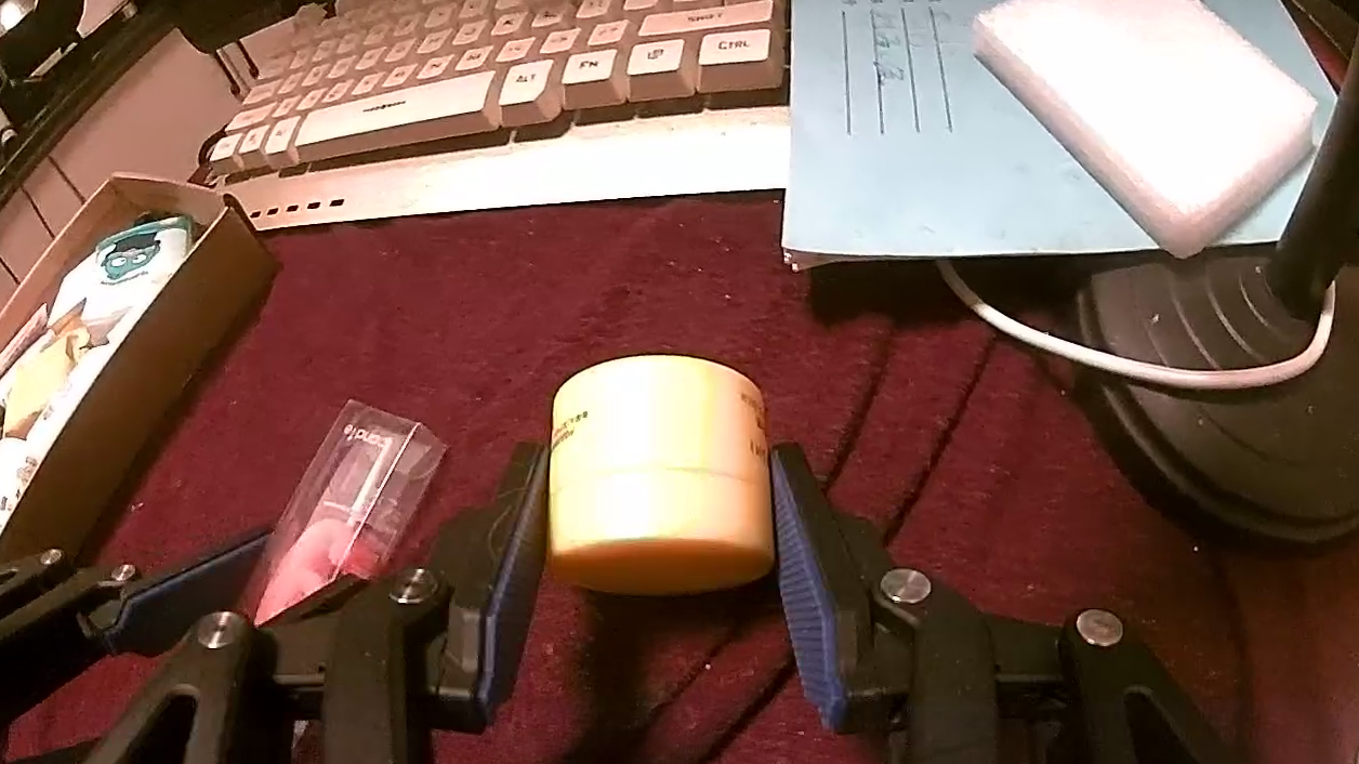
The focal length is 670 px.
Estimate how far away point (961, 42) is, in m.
0.158
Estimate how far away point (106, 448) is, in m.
0.176
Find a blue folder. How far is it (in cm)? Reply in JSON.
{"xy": [882, 136], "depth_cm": 15.2}
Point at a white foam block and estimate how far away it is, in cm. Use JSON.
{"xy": [1151, 104], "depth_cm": 11.9}
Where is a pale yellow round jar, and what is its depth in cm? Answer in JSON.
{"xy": [659, 482], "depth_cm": 10.1}
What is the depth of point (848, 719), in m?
0.063
